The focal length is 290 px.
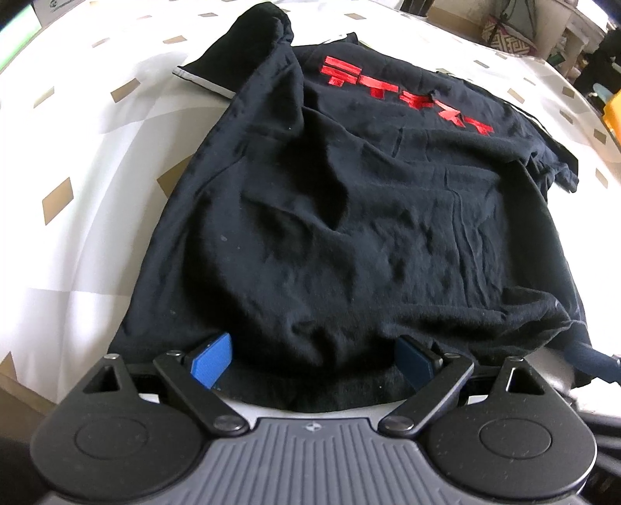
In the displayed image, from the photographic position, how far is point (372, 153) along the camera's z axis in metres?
0.210

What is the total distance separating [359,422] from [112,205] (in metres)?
0.234

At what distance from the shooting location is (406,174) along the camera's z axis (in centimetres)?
21.4

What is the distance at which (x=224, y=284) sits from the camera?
0.157 metres

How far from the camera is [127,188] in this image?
0.196m

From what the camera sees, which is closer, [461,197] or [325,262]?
[325,262]

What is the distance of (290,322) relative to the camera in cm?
15.6

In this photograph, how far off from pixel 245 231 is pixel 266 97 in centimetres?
12.3

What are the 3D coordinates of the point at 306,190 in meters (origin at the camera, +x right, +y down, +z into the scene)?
(-0.005, -0.056, 0.202)

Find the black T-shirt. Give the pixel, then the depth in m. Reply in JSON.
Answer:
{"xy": [349, 232], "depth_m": 0.192}

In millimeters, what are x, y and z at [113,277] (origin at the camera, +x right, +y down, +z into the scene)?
(-137, 6, 165)

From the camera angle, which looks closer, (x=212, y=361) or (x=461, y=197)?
(x=212, y=361)

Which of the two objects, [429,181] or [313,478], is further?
[429,181]

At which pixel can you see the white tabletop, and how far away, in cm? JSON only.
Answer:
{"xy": [78, 232], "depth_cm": 18.4}

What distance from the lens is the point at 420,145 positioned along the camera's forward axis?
9.24 inches

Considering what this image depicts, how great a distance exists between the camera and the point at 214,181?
0.624 ft

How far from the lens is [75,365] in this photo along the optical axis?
0.140 m

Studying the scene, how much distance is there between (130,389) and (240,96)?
21.7cm

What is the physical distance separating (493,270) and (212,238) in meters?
0.207
